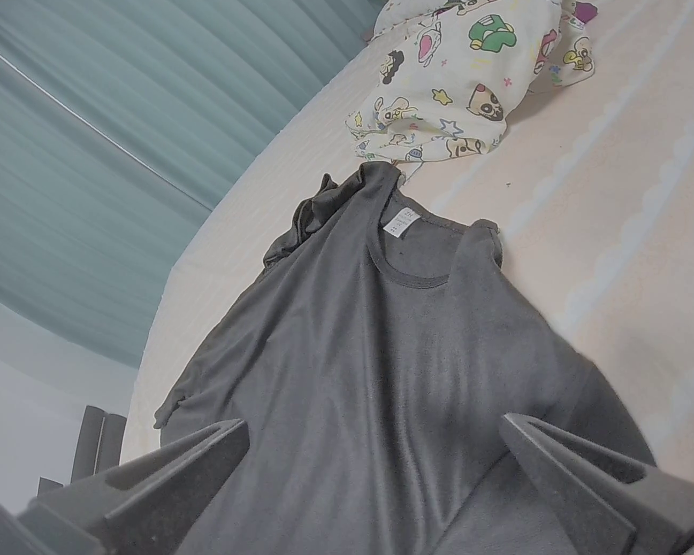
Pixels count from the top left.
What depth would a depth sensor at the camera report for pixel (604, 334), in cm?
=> Estimated at 10.9 cm.
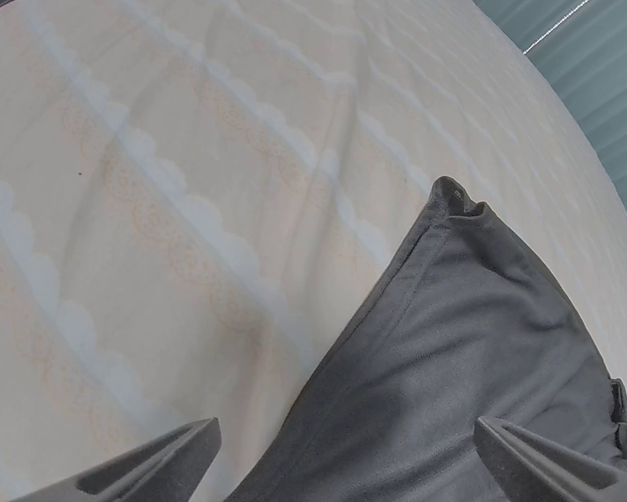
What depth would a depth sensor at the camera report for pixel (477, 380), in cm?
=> Estimated at 15.2 cm.
